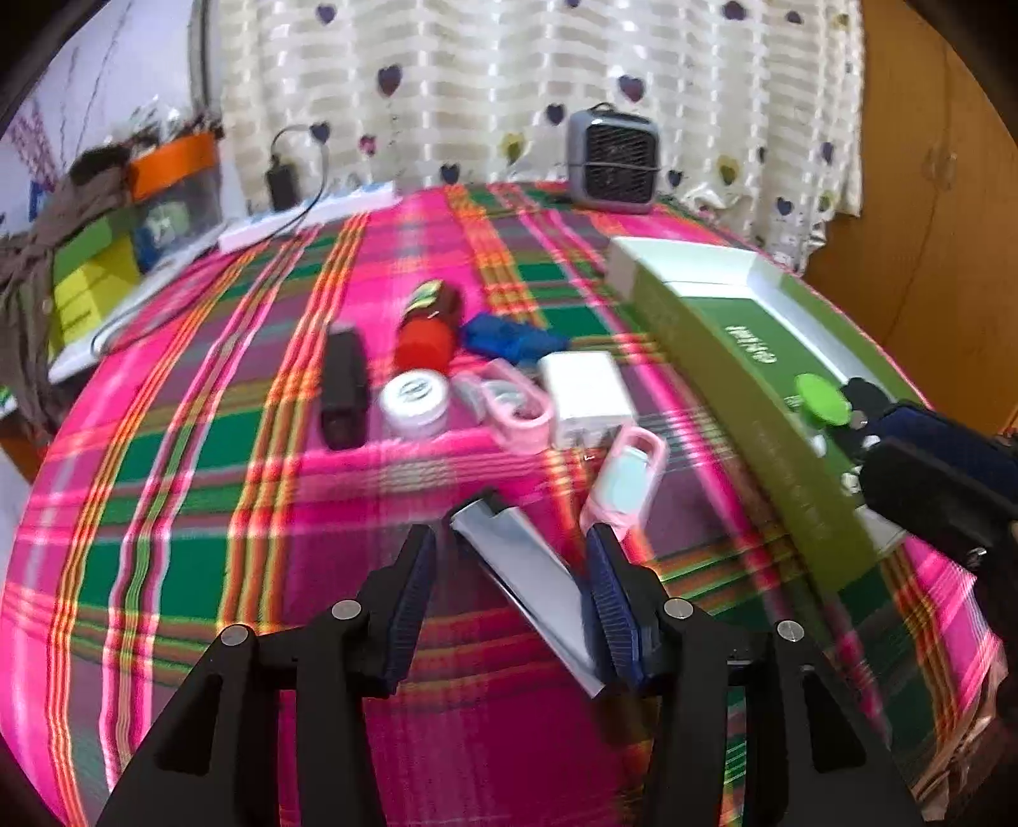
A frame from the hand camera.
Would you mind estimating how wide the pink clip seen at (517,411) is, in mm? roughly 25 mm
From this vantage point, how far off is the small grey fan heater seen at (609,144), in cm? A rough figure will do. Roughly 35 cm.
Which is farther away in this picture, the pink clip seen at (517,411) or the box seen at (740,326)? the box
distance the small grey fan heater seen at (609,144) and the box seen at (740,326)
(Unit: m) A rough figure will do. Just about 0.29 m.
